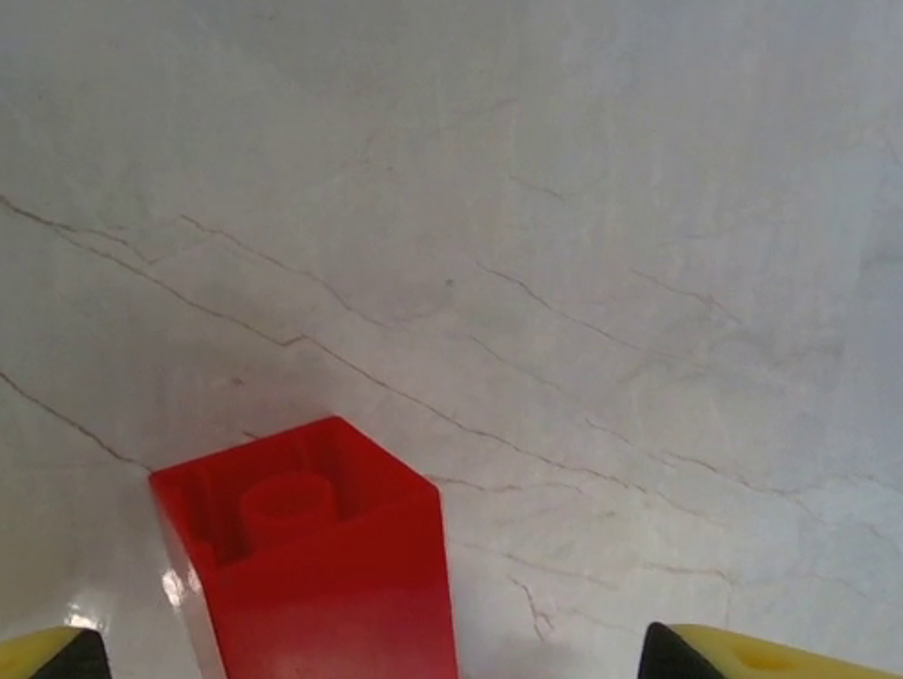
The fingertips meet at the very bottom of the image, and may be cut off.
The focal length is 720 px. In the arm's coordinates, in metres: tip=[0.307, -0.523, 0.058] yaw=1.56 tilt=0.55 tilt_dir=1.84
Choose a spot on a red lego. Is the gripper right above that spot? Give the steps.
Red lego: at (311, 537)
Where the gripper would land: (373, 664)
Offset right in the image: about -0.007 m
Offset up in the image: about 0.020 m
Image right, in the arm's axes = (cos(yaw), sin(yaw)) = (cos(1.56), sin(1.56)) = (0.011, 1.000)
Image up, in the arm's axes = (-sin(yaw), cos(yaw)) = (-1.000, 0.011)
Move = offset right * image right + offset up * image up = -0.007 * (0.011, 1.000) + 0.020 * (-1.000, 0.011) = (-0.020, -0.007) m
New position = tip + move = (0.307, -0.523) + (-0.020, -0.007) = (0.287, -0.530) m
Length of the move = sqrt((-0.020)^2 + (-0.007)^2) = 0.021 m
Lined up (within 0.02 m)? 0.021 >= 0.02, so no
